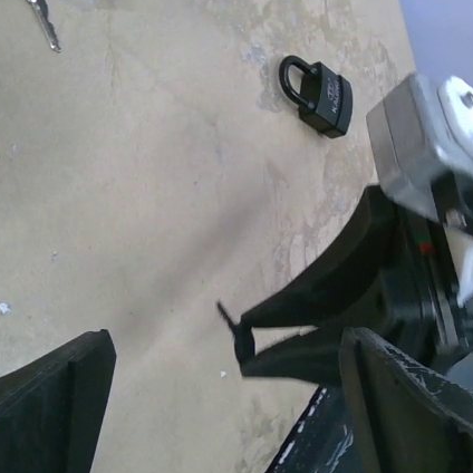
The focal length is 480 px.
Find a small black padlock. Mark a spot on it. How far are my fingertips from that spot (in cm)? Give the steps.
Where the fingertips would meet: at (228, 340), depth ≈ 14.8 cm
Small black padlock: at (324, 97), depth ≈ 42.7 cm
Forward = object depth - fingertip depth = 42.7 - 14.8 = 27.9 cm
Right of the fingertips ≈ 7.1 cm
Down from the fingertips ≈ -16.9 cm
Distance = √(forward² + right² + down²) = √(27.9² + 7.1² + (-16.9)²) = 33.4 cm
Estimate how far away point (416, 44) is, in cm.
68.0
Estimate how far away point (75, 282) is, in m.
0.266
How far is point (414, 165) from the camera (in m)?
0.146
